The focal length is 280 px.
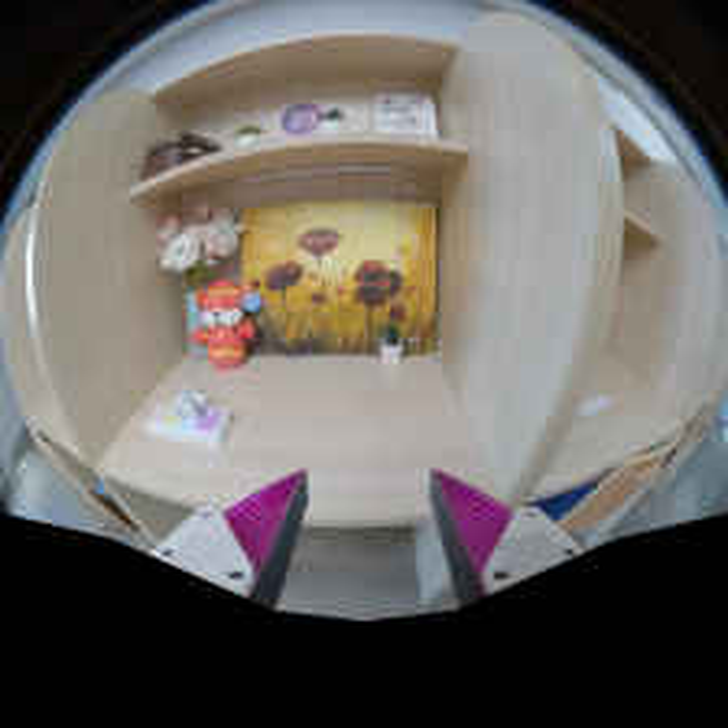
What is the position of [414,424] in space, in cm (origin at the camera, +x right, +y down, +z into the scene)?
(9.3, 11.3, 51.7)

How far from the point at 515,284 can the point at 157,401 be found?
30.25 inches

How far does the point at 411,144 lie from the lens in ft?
1.275

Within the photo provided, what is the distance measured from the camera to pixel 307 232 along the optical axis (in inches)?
25.51

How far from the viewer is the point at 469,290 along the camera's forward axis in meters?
0.499

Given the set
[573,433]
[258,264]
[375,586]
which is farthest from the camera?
[375,586]

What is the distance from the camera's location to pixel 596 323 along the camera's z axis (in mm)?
204

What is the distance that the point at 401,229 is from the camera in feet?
2.108

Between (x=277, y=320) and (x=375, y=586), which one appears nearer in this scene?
(x=277, y=320)

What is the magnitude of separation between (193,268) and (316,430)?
52.0 centimetres

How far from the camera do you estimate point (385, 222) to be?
0.638 m

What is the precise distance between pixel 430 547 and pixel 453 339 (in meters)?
0.648

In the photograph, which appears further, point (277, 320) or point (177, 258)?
point (277, 320)

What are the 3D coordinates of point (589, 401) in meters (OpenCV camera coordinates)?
(0.573, 0.097, 0.546)

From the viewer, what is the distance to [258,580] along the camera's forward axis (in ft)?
0.204

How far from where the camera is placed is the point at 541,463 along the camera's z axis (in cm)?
30.3

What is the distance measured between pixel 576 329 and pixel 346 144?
1.541ft

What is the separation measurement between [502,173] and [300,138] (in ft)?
1.147

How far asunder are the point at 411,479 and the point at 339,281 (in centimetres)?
49.3

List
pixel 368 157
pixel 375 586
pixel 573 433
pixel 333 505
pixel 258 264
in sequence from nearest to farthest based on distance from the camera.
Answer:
pixel 333 505, pixel 573 433, pixel 368 157, pixel 258 264, pixel 375 586

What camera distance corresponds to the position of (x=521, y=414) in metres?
0.329

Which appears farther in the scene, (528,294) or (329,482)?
(329,482)

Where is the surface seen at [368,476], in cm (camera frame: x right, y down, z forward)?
(0.7, 17.2, 41.0)
